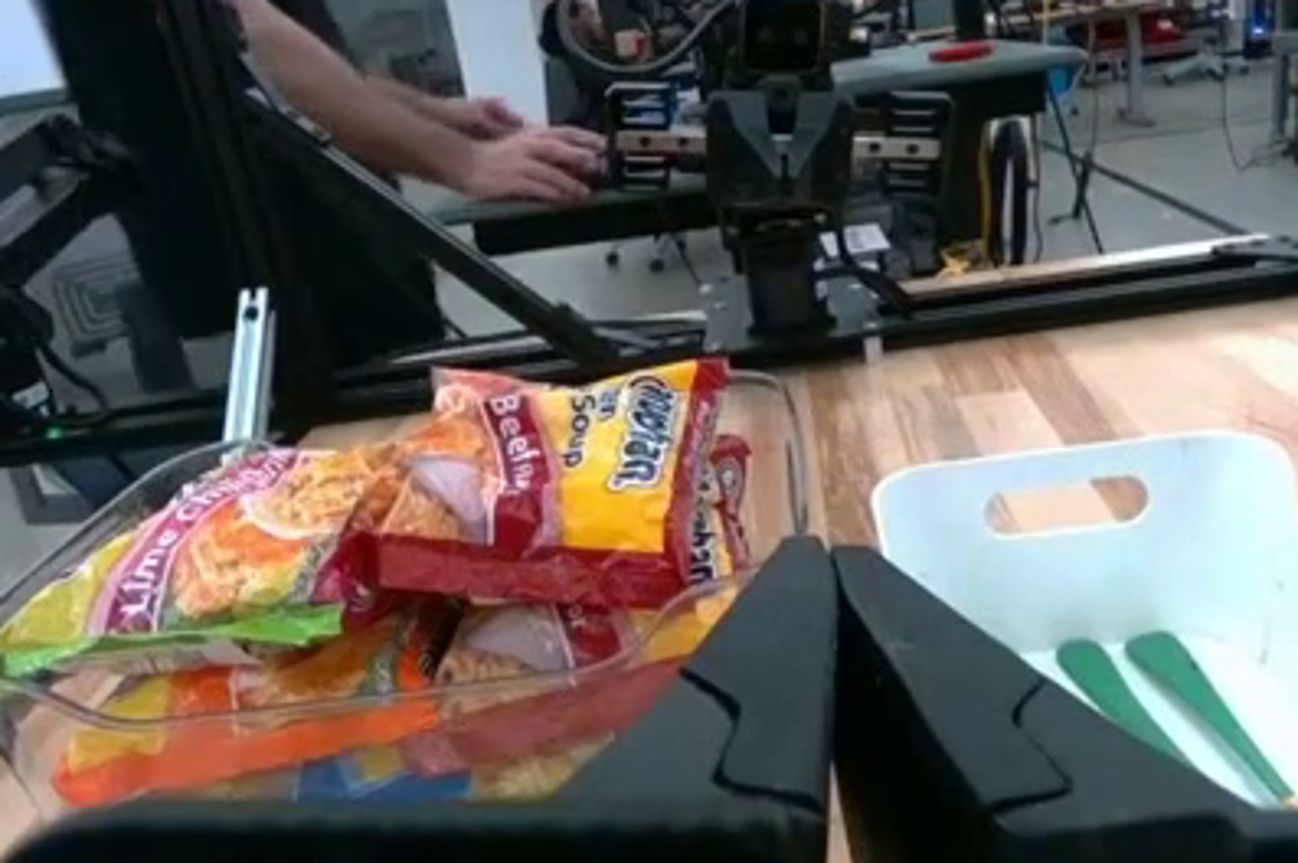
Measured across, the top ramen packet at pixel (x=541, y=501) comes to 92 mm.
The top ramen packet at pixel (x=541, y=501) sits 316 mm from the camera.
